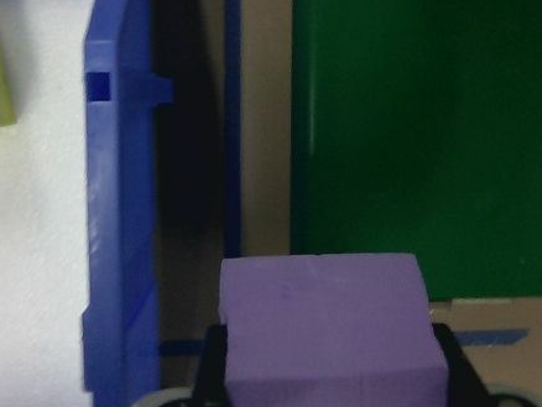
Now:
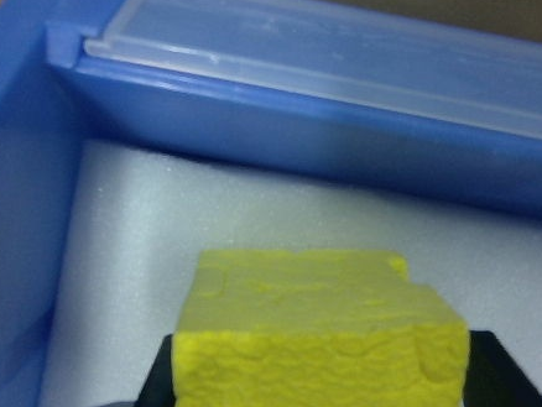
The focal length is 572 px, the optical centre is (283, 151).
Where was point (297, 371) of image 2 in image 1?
out of view
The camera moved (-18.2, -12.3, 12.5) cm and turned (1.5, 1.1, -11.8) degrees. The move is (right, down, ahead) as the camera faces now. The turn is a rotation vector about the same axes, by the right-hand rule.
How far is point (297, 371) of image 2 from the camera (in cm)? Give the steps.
Match in image 1: out of view, so can't triangulate
Depth ≈ 12.0 cm
